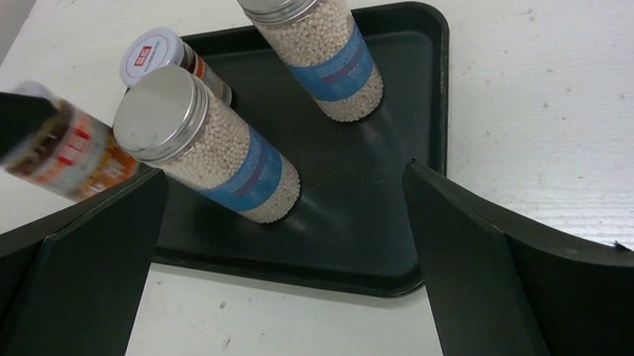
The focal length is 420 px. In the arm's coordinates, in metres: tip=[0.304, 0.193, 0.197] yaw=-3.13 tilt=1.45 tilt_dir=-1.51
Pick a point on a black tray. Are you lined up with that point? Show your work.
Black tray: pixel (343, 239)
Going straight down, the gripper lands at: (398, 273)
Gap right in the picture ~ -0.038 m
Gap up in the picture ~ 0.028 m
Picture right, in the arm's axes = (cos(yaw), sin(yaw)) = (cos(-3.13), sin(-3.13)) = (-1.000, -0.012)
Picture up, in the arm's axes = (-sin(yaw), cos(yaw)) = (0.012, -1.000)
Move = gap right * picture right + gap up * picture up = -0.038 * (-1.000, -0.012) + 0.028 * (0.012, -1.000) = (0.038, -0.028) m
Target = tip + move = (0.304, 0.193) + (0.038, -0.028) = (0.342, 0.165) m
Distance to move = sqrt(0.038**2 + (-0.028)**2) = 0.047 m
Lined up (within 0.02 m)? 0.047 >= 0.02, so no
